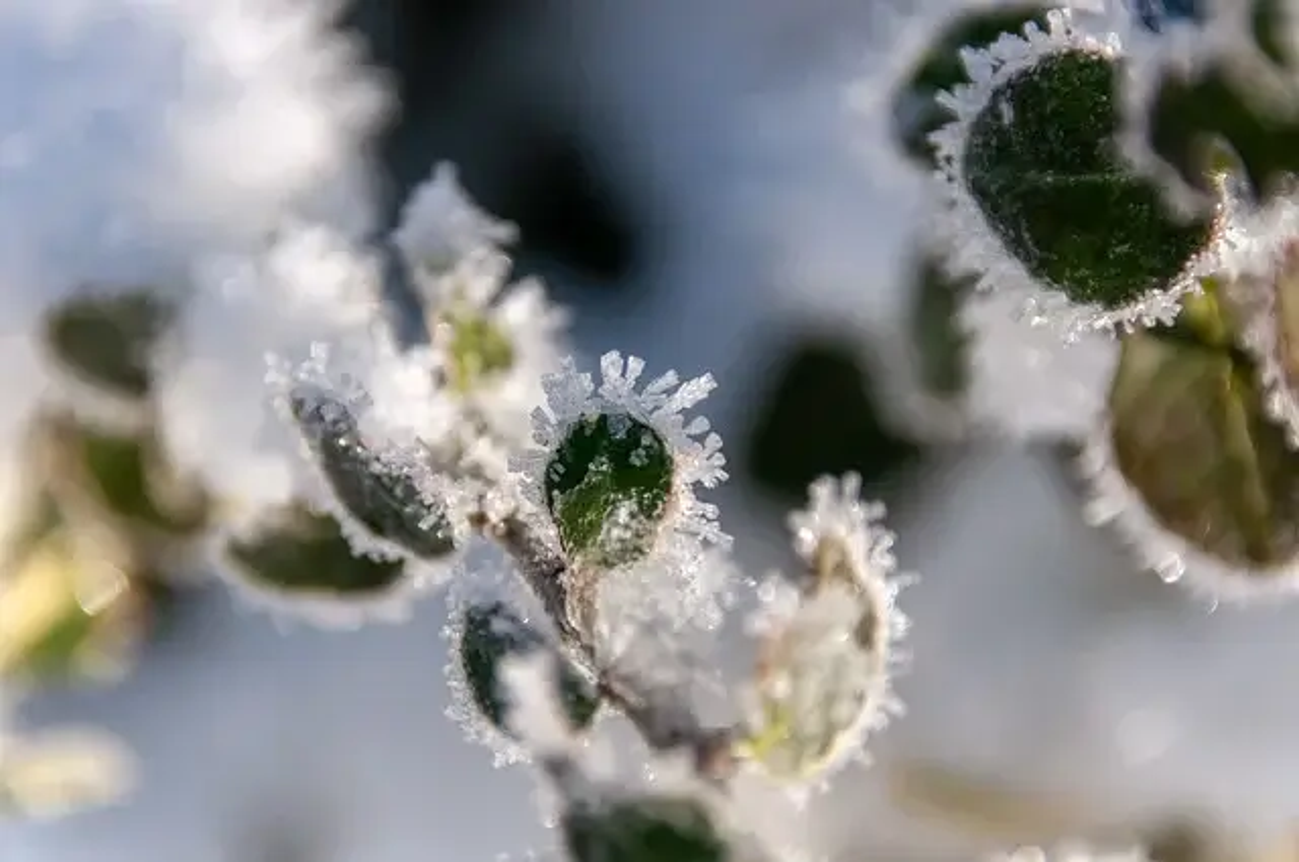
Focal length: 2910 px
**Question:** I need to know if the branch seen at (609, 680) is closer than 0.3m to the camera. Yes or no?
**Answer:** yes

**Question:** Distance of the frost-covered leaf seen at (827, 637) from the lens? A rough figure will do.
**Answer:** Its depth is about 0.16m.

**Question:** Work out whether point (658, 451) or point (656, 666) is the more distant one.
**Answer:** That's point (656, 666).

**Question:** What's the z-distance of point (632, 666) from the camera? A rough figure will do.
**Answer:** Roughly 0.16m from the viewpoint.

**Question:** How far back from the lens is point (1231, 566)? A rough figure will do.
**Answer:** Approximately 0.17m.

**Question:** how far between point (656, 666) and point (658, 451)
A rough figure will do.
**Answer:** Just about 0.03m.

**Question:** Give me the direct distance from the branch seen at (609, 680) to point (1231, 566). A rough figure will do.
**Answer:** Estimated: 0.04m.

